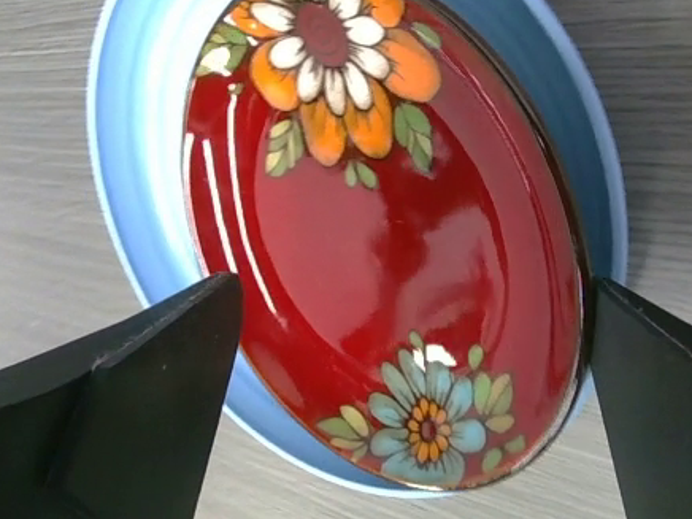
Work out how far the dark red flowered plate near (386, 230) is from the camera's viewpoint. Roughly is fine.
16 cm
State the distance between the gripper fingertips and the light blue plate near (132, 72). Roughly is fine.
14 cm
